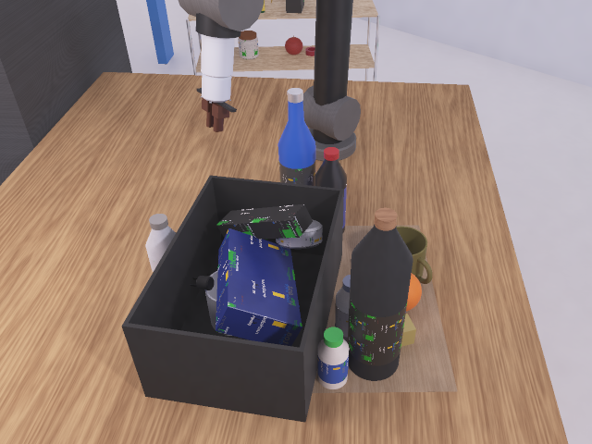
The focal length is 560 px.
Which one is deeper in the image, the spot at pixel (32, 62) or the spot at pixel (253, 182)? spot at pixel (32, 62)
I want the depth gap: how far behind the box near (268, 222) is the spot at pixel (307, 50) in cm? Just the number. 138.3
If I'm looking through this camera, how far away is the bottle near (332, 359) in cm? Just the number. 85.7
